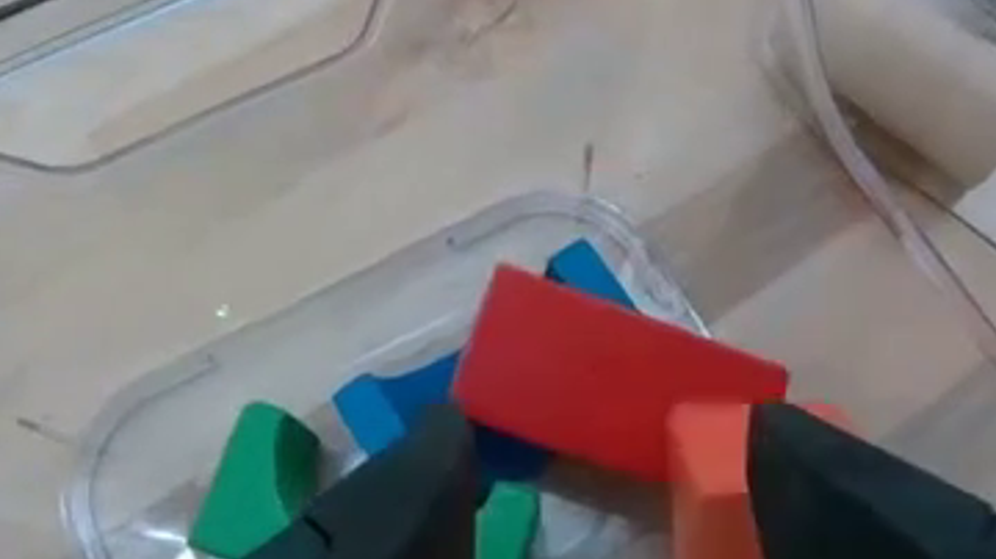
I need the distance from the fingertips to the orange-red block seen at <579, 369>. (Unit: cm) Number only.
4.5

How far off are the gripper fingertips from the green block seen at <264, 477>? (Unit: cm) Number only.
9.2

